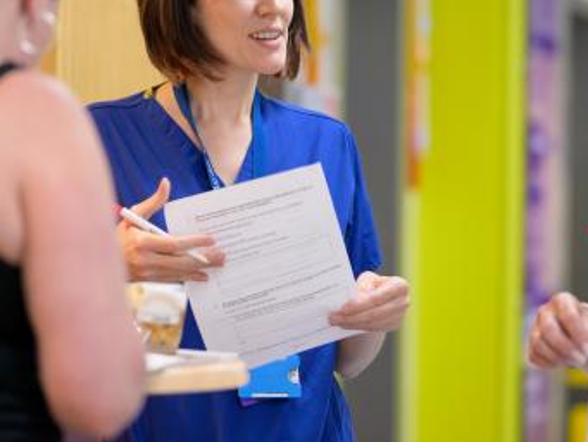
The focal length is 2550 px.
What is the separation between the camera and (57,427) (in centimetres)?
254

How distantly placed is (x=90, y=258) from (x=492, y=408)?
8201mm

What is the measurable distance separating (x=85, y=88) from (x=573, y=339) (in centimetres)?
119

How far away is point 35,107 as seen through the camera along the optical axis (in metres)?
2.37

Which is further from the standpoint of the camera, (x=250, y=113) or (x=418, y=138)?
(x=418, y=138)

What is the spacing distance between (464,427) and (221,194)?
23.7ft

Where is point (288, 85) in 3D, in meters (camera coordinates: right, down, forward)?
(-0.01, -0.37, 6.99)

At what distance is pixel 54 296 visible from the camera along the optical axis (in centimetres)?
235

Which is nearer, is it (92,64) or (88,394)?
(88,394)

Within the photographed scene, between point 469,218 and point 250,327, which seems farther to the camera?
point 469,218

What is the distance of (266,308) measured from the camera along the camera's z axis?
137 inches

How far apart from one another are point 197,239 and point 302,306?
0.82 ft

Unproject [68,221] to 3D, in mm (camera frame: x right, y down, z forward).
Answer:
(-208, 1, 2350)

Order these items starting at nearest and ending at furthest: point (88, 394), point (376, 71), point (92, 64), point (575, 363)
point (88, 394)
point (575, 363)
point (92, 64)
point (376, 71)

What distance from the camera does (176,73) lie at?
3.78m

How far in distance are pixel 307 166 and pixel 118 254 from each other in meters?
1.10

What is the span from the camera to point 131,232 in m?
3.39

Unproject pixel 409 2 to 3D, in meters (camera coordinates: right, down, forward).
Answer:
(0.45, -0.85, 9.94)

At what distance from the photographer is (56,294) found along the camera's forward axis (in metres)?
2.35

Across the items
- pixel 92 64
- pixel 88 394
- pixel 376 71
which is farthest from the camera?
pixel 376 71

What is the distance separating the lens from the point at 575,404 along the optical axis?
13014mm

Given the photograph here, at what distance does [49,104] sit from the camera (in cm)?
238

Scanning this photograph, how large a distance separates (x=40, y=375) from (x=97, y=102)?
1.50m
